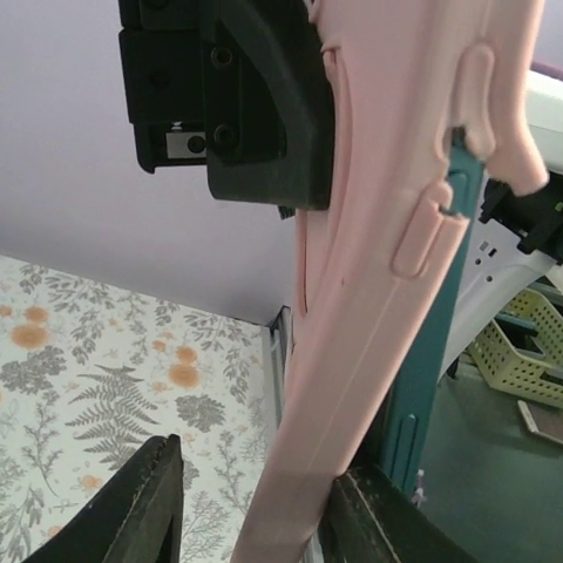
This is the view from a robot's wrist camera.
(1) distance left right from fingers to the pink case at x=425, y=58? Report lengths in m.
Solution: right by 0.018
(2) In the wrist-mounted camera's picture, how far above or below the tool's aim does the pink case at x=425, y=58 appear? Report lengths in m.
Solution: up by 0.070
